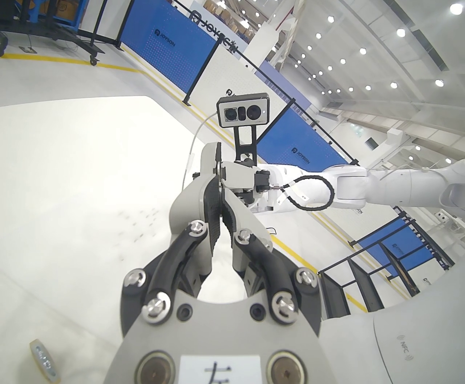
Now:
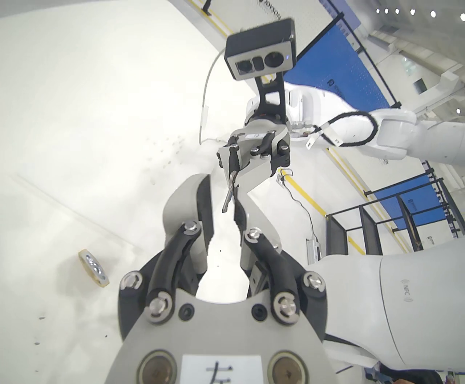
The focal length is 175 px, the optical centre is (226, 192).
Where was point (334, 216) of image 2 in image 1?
[326, 272]
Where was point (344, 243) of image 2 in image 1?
[344, 301]
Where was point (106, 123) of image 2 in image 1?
[80, 201]
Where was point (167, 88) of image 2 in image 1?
[145, 167]
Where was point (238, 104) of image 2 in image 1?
hidden
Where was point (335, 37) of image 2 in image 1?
[290, 117]
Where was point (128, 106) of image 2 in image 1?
[105, 184]
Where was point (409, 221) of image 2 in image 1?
[399, 267]
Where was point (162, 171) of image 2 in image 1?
[133, 245]
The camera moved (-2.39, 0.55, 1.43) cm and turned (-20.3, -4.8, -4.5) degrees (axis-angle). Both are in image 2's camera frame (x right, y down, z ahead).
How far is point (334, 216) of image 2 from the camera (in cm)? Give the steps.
In image 1: (326, 272)
Lens distortion: small
Without the rotation = (326, 272) rotated by (20.3, 4.8, 4.5) degrees = (331, 215)
Disparity in x = 331 - 334 = -3 px, too small to triangulate
Estimated depth ≈ 220.6 cm
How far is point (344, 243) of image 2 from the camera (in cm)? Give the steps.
In image 1: (344, 301)
Lens distortion: too large to triangulate
Estimated depth ≈ 199.3 cm
